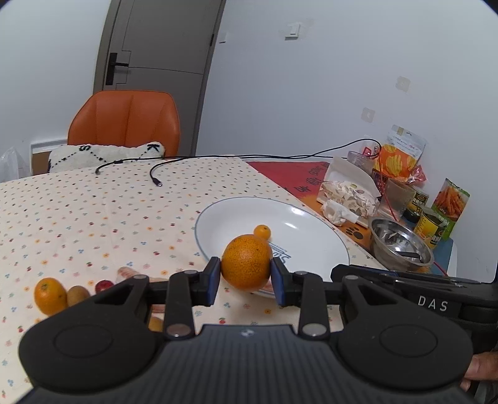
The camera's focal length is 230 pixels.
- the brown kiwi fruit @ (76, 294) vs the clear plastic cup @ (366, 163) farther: The clear plastic cup.
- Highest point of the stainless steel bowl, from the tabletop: 4.7 cm.
